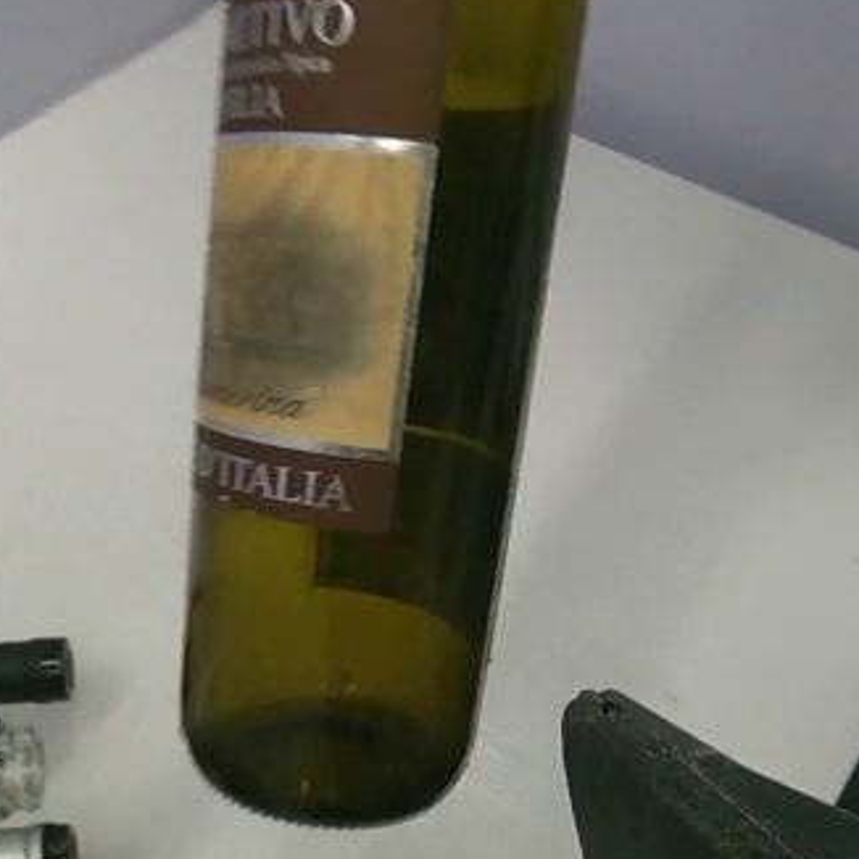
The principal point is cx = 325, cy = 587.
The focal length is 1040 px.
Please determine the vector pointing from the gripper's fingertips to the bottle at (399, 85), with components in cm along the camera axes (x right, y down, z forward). (2.0, -11.0, 3.8)
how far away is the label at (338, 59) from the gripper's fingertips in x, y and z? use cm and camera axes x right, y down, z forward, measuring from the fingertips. (0.9, -11.6, 3.9)
